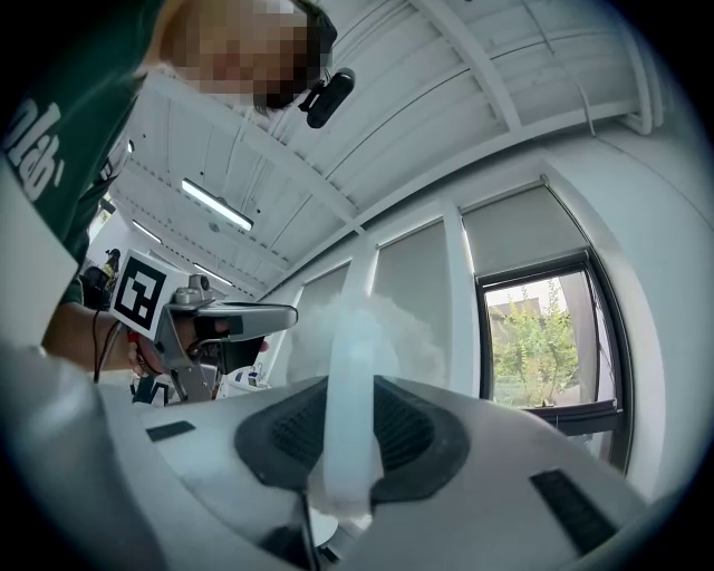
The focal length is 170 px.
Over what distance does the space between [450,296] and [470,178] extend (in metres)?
0.943

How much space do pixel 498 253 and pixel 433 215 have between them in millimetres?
665

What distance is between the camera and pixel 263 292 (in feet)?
15.458

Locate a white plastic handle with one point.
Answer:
[353,393]

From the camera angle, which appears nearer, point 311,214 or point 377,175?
point 377,175

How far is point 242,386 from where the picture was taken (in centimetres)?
150.1

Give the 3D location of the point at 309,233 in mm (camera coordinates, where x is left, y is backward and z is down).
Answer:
(695, -2394, -842)

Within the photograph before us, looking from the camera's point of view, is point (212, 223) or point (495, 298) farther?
point (212, 223)

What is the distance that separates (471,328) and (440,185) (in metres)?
1.261

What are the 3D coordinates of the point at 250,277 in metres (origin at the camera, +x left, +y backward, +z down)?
(3.052, -4.399, -0.374)

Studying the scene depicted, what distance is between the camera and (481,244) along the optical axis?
968mm

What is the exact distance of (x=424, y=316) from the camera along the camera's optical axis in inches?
41.36

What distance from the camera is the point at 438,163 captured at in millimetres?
1095

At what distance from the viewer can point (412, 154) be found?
3.843ft

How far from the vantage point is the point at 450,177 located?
46.82 inches

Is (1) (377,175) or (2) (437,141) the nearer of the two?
(2) (437,141)

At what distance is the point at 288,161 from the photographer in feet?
4.396

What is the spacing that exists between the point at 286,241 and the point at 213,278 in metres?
3.574
